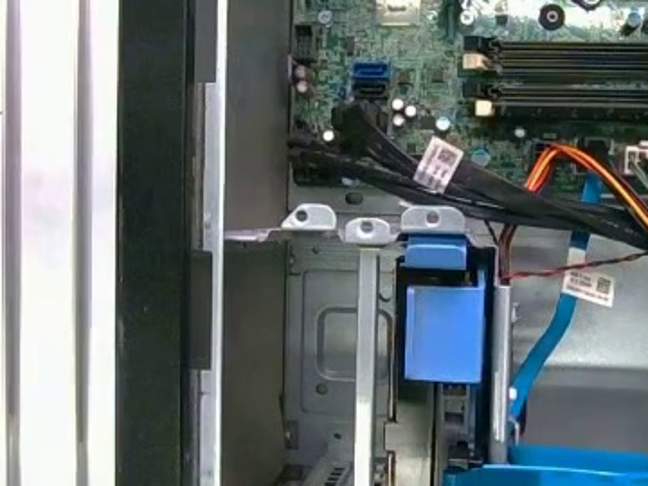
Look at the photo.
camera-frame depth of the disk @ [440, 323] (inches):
7.6
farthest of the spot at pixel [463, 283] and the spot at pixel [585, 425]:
spot at pixel [585, 425]
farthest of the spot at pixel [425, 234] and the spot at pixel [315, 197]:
spot at pixel [315, 197]
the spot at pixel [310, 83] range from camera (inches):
13.4
